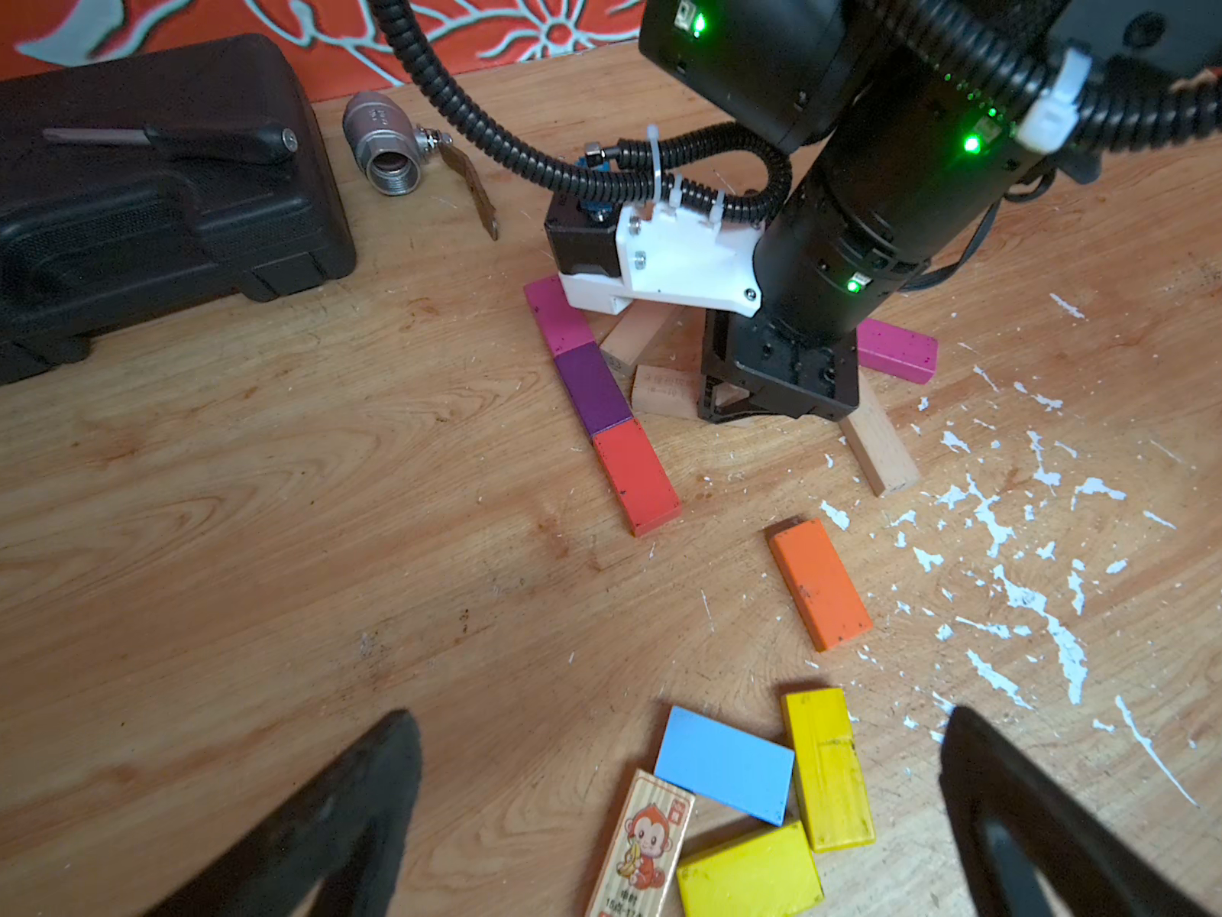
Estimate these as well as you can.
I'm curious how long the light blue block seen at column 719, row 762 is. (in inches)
2.3 in

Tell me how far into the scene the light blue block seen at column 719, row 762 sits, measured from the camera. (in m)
0.235 m

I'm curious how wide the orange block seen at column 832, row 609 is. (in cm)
3.1 cm

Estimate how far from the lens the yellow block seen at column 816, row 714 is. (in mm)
246 mm

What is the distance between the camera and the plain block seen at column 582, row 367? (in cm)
32.0 cm

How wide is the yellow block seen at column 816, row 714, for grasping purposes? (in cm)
3.0 cm

